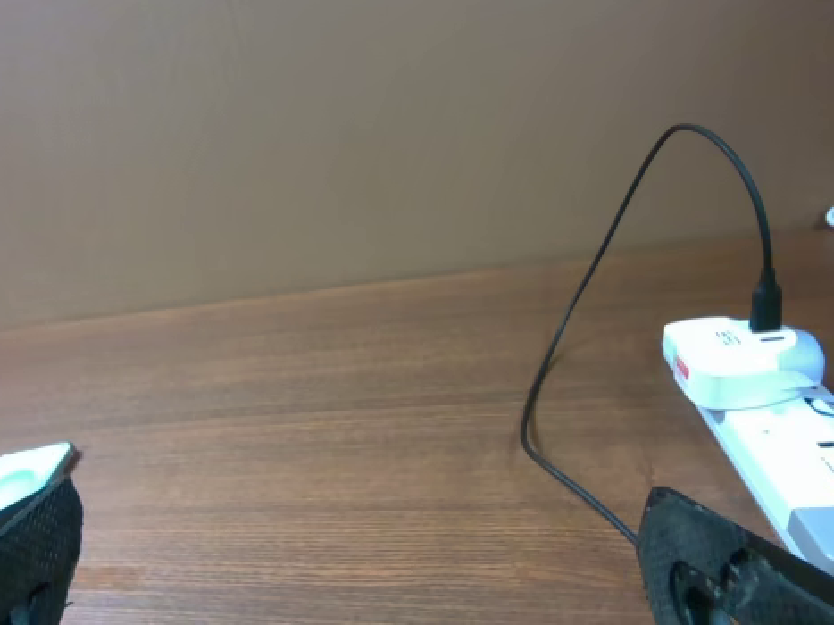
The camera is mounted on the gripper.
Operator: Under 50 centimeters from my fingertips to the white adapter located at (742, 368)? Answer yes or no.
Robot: Yes
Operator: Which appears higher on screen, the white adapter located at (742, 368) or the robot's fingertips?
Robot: The white adapter located at (742, 368)
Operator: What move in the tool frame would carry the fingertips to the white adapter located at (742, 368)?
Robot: Right: 20.5 centimeters, then down: 9.0 centimeters, then forward: 19.7 centimeters
